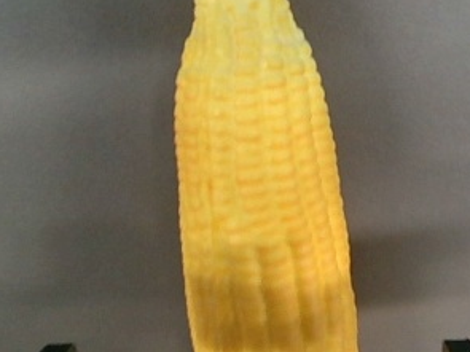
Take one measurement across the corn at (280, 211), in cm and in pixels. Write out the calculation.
True size: about 4.1 cm
Opposite edges: (181, 222), (341, 205)
Size in the image = sqrt((341 - 181)^2 + (222 - 205)^2) = 161 px
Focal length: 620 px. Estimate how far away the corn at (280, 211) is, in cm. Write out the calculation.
Distance = focal length * true size / size in the image = 620 * 4.1 / 161 = 15.8 cm
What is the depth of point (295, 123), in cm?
15.0
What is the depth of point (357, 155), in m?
0.187
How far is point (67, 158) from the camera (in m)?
0.187
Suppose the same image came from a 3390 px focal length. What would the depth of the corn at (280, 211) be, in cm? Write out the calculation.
Distance = focal length * true size / size in the image = 3390 * 4.1 / 161 = 86.3 cm
